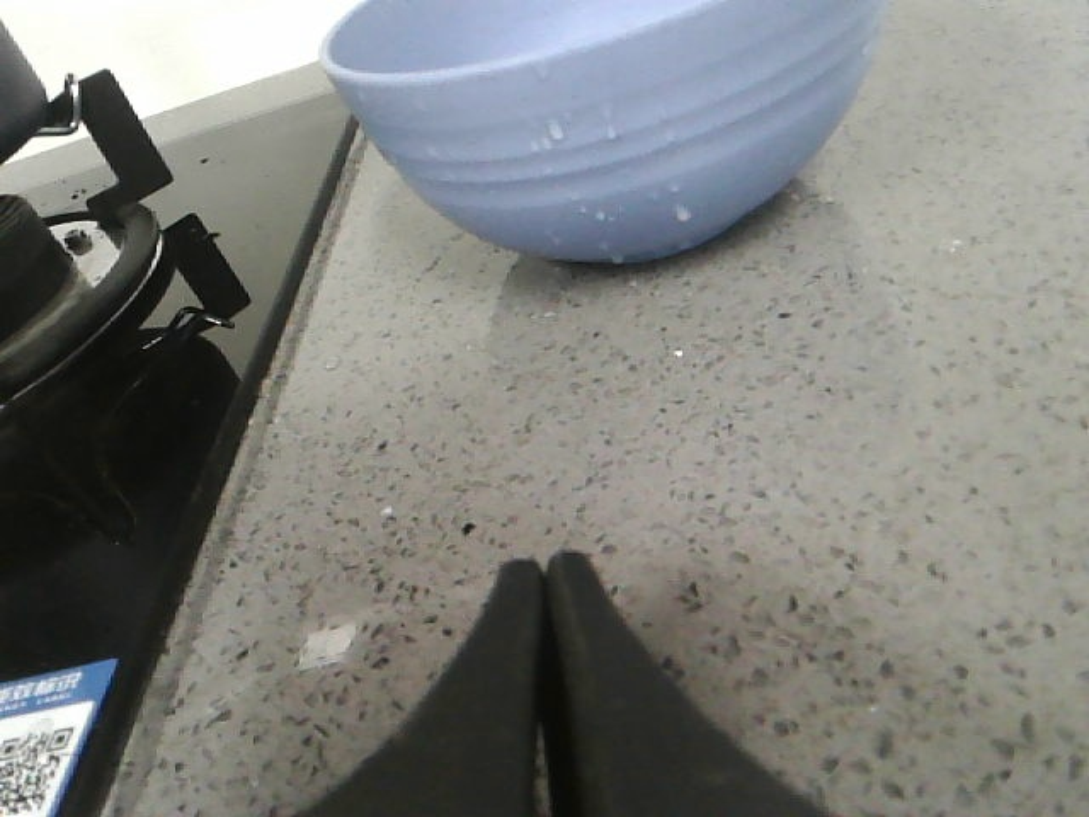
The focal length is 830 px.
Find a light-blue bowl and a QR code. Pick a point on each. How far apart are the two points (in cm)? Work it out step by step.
Light-blue bowl: at (611, 118), depth: about 15.9 cm
QR code: at (43, 732), depth: about 15.6 cm
Gap in the image plane: about 15.7 cm
Depth gap = 15.9 - 15.6 = 0.3 cm
Total distance = sqrt(gap in the image plane^2 + depth gap^2) = sqrt(15.7^2 + 0.3^2) = 15.7 cm
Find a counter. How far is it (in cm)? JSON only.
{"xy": [766, 443], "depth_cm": 16.8}
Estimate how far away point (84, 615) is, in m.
0.181
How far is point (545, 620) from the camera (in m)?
0.094
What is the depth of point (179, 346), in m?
0.268
